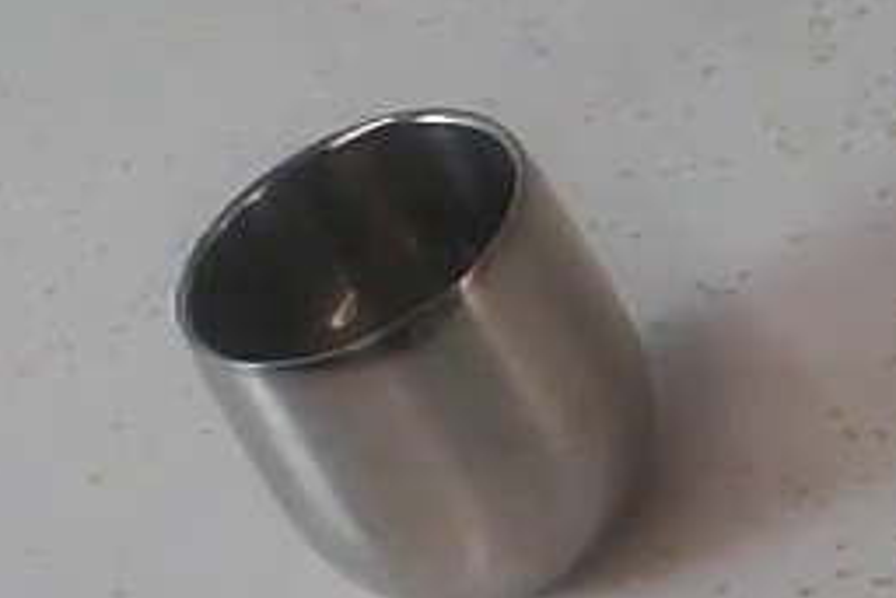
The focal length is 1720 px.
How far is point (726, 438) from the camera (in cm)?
34.1
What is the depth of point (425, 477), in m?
0.29
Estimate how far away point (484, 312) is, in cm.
28.1
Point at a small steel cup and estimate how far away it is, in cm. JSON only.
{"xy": [407, 326], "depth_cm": 27.6}
